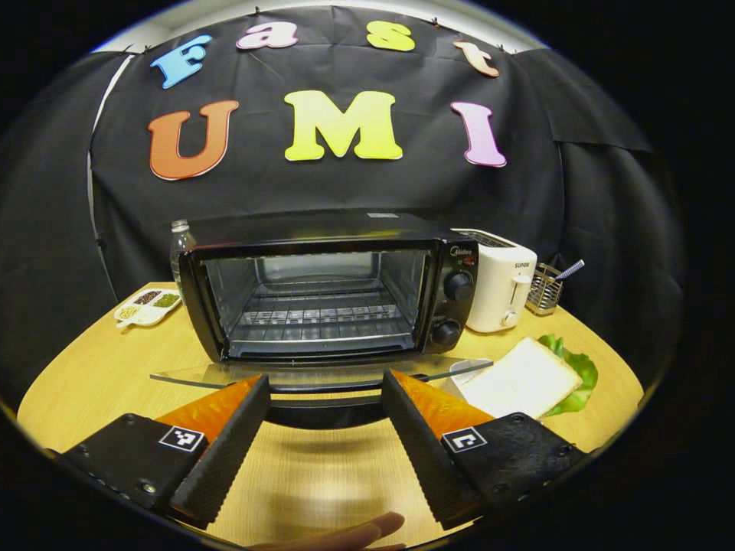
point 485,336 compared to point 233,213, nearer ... Point 485,336
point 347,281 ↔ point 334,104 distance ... 58.2cm
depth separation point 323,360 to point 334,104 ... 26.1cm
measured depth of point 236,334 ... 27.8cm
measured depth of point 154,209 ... 48.7cm
